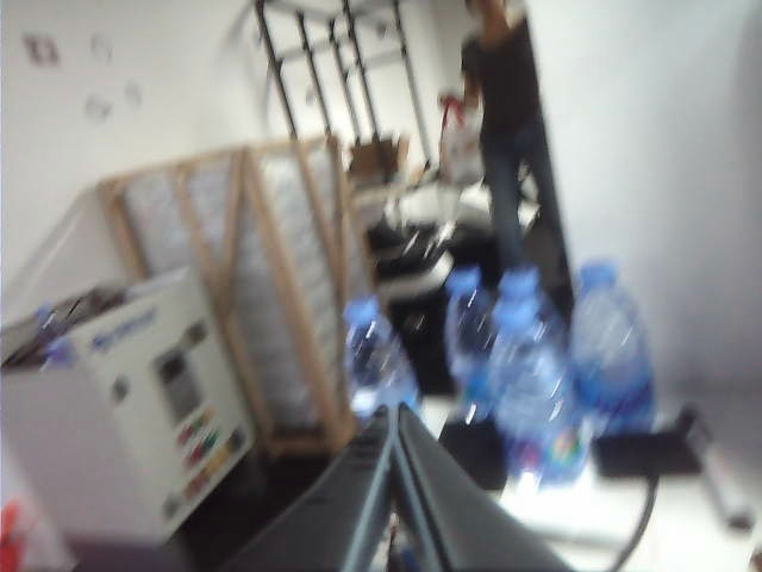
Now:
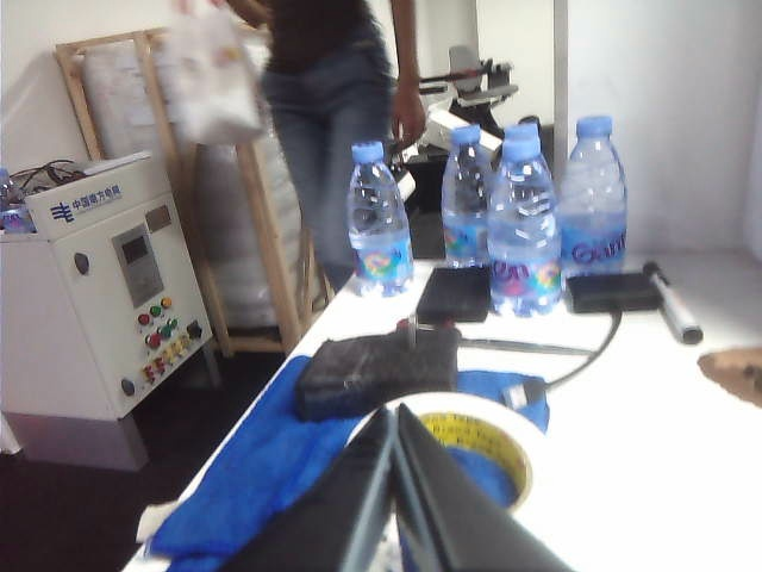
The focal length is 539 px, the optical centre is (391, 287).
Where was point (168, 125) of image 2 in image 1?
[202, 245]
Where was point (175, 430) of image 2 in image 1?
[221, 549]
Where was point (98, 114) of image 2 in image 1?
[139, 236]
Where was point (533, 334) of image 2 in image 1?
[560, 514]
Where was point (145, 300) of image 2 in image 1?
[186, 416]
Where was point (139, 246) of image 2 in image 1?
[178, 363]
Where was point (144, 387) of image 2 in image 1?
[188, 506]
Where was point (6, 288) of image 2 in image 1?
[52, 419]
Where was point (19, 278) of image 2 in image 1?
[63, 409]
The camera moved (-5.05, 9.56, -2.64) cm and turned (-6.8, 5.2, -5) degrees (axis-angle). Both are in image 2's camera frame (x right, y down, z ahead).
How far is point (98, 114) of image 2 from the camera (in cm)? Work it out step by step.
Same point in image 1: (139, 236)
Lens distortion: small
Corrected for the turn = (139, 236) rotated by (6.8, -5.2, 5) degrees = (79, 140)
Disparity in y = 140 - 114 = 26 px
Pixels from centre = 140 - 287 = -147 px
Depth = (focal length × move down - pixels from centre × move ahead) / disparity = (539 × 9.56 - (-147) × (-2.64)) / 26 = (5152.84 - 388.08) / 26 = 4764.76 / 26 = 183.3 cm
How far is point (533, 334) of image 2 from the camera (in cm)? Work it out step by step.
Same point in image 1: (560, 514)
Lens distortion: small
Corrected for the turn = (560, 514) rotated by (6.8, -5.2, 5) degrees = (486, 449)
Disparity in y = 449 - 334 = 115 px
Pixels from centre = 449 - 287 = 162 px
Depth = (focal length × move down - pixels from centre × move ahead) / disparity = (539 × 9.56 - 162 × (-2.64)) / 115 = (5152.84 - (-427.68)) / 115 = 5580.52 / 115 = 48.5 cm
